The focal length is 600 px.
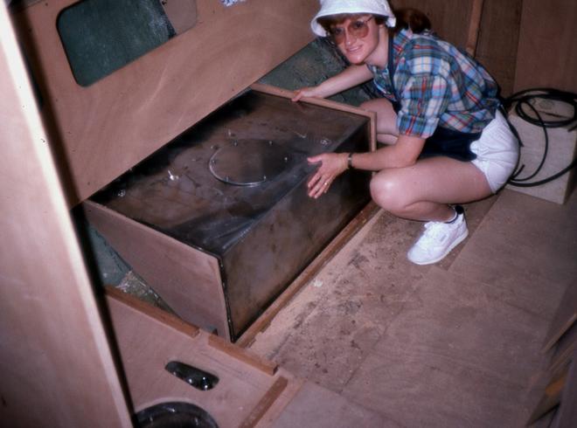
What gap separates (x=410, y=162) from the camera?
1508 mm

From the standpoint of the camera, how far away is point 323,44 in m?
2.12

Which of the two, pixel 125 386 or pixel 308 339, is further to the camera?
pixel 308 339

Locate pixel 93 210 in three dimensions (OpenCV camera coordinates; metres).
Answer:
(-0.47, -0.01, 1.44)

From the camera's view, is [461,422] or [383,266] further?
[383,266]

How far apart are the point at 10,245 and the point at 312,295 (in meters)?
1.01

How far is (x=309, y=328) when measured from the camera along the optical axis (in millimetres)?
1505

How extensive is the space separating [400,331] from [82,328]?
38.4 inches

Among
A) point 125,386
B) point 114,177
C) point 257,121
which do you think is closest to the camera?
point 125,386

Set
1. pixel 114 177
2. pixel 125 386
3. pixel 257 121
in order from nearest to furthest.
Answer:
pixel 125 386, pixel 114 177, pixel 257 121

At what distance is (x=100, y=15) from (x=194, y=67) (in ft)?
0.85

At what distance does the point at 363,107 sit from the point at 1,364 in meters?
1.35

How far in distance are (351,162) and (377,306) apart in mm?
378

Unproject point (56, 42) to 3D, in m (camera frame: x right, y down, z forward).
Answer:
(-0.47, -0.34, 1.20)

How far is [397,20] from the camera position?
1.45 m

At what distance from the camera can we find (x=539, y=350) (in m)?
1.40

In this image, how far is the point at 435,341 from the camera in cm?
144

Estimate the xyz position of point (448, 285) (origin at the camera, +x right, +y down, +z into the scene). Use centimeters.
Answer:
(42, 19, 159)

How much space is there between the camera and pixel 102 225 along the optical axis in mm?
1468

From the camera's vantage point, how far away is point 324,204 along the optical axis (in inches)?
62.9

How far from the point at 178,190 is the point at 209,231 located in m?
0.19

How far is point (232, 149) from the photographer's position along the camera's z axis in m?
1.60

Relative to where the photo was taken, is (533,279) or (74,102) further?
(533,279)
